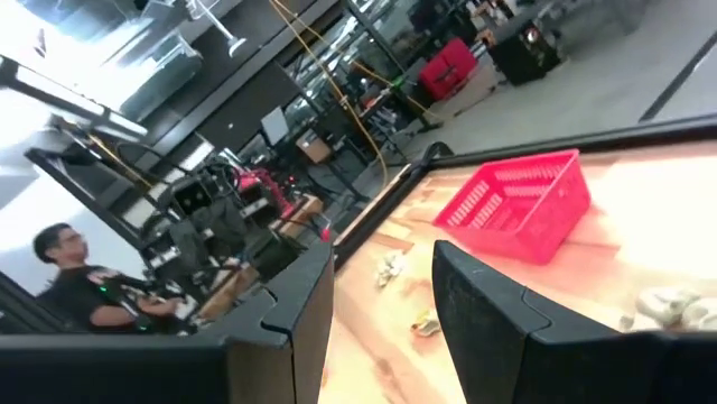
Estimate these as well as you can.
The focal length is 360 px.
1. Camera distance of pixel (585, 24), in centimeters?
316.8
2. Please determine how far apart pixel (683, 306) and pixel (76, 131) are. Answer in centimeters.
409.3
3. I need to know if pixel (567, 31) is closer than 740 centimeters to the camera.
yes
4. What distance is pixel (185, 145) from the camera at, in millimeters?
4152
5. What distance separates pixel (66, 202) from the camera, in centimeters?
251.7
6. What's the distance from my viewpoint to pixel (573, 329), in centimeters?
6.0
